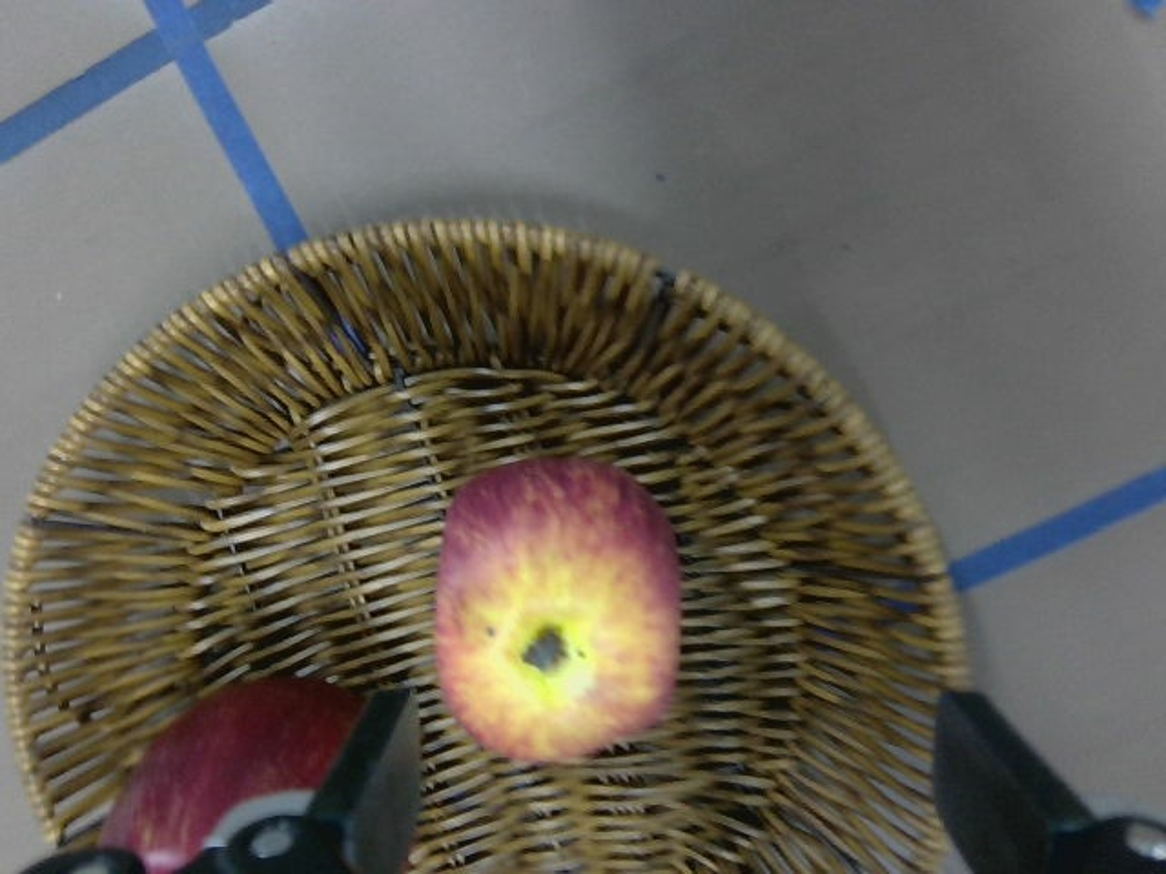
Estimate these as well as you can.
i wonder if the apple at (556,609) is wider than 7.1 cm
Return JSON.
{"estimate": false}
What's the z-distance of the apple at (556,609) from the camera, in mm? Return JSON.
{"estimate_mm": 179}
